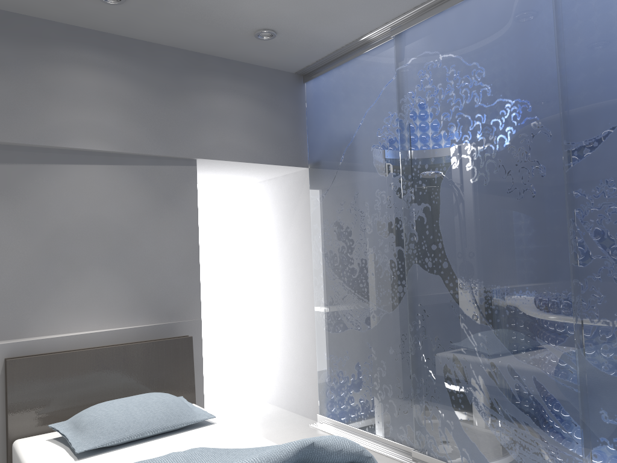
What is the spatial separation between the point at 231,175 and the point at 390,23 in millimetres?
1807

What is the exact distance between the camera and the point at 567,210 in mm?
2473

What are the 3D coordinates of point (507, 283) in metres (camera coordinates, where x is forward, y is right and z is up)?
(2.76, 1.03, -0.27)

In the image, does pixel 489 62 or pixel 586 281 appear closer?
pixel 586 281

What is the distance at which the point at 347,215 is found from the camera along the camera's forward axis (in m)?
3.84

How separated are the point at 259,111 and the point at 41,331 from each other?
82.6 inches

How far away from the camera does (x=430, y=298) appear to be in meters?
3.18

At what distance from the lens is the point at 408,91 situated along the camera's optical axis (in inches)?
131

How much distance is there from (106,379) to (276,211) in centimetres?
210

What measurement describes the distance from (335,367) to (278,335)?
2.76ft

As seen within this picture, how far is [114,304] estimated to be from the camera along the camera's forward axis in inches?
131

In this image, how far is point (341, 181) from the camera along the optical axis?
3892 millimetres

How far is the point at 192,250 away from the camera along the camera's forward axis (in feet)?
12.0

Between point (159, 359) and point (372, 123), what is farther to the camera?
point (372, 123)

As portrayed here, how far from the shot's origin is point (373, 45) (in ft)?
11.8

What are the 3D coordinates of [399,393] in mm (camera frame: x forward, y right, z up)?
(3427, 585, -1041)

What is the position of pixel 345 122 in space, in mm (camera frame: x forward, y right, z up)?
(3854, 267, 789)

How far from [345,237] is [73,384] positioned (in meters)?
1.98

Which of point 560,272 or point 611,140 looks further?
point 560,272

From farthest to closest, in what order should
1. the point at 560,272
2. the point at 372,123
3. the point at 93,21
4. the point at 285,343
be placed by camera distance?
the point at 285,343 > the point at 372,123 > the point at 93,21 > the point at 560,272

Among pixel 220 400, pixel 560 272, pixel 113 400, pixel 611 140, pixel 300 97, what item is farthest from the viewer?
pixel 220 400

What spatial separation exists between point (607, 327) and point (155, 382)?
244 centimetres

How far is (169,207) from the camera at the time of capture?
3566mm
